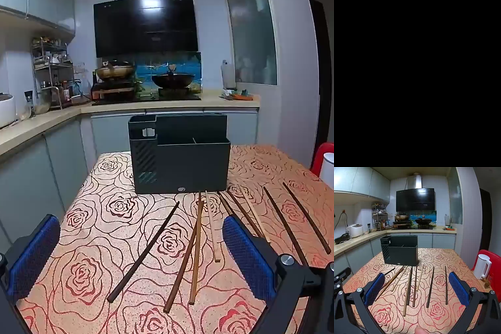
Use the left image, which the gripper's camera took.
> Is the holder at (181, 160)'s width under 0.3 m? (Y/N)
Y
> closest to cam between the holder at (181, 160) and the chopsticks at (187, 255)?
The chopsticks
